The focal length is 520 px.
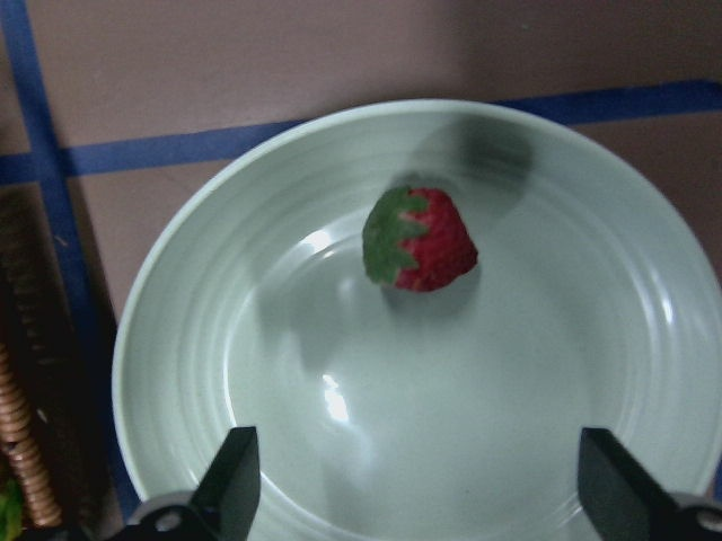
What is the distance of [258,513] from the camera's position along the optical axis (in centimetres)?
20.0

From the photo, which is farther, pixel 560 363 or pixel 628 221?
pixel 560 363

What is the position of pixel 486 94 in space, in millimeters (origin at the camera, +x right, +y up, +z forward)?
(39, 56, 165)

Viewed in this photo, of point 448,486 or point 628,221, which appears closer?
point 628,221

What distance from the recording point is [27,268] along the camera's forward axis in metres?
0.184

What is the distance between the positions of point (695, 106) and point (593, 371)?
3.65 inches

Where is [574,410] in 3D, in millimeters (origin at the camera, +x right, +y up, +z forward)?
(76, -50, 190)

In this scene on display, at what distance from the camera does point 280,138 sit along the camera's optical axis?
0.148 m

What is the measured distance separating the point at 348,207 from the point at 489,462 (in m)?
0.109

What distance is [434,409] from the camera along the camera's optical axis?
192 mm

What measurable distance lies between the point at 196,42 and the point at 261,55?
0.020 metres

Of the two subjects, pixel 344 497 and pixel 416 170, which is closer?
pixel 416 170

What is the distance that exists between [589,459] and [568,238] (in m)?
0.068

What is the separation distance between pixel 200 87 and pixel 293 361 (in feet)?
0.318

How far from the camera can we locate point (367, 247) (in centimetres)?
16.7

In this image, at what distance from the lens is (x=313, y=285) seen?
18.0 cm

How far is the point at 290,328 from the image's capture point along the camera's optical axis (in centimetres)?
18.4

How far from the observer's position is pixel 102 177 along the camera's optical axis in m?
0.175

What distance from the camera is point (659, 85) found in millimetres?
163

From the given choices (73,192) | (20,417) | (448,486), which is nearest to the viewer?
(20,417)

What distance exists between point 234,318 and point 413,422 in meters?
0.075

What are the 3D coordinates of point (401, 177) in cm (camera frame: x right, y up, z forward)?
(1.2, 3.0, 16.5)

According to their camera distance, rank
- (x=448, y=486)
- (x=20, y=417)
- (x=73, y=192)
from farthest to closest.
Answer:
1. (x=448, y=486)
2. (x=73, y=192)
3. (x=20, y=417)
